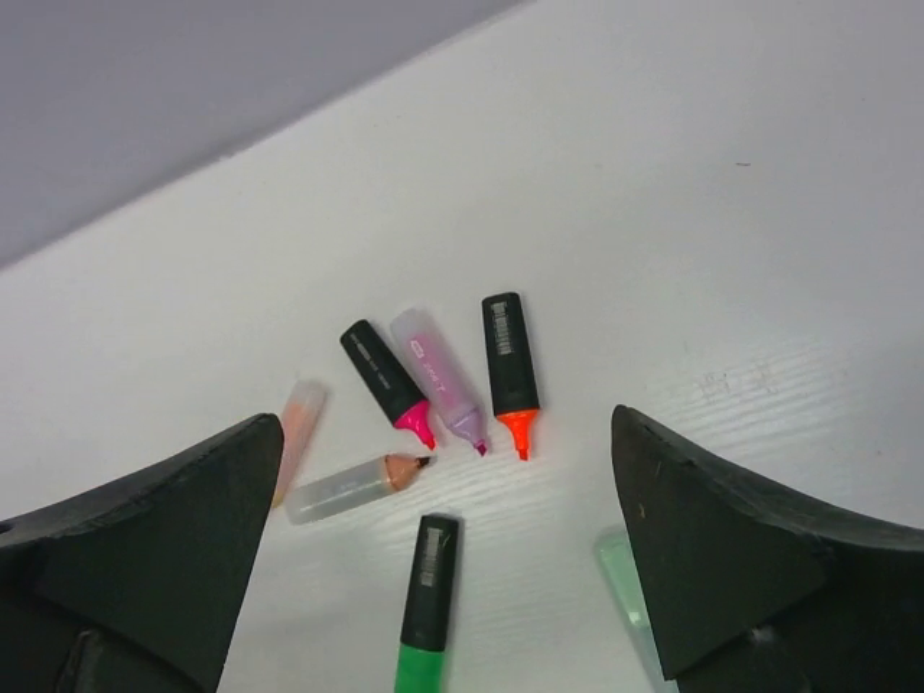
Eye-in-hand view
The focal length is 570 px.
The straight-line distance between the gripper tips and the lilac pen is 19.8 centimeters.
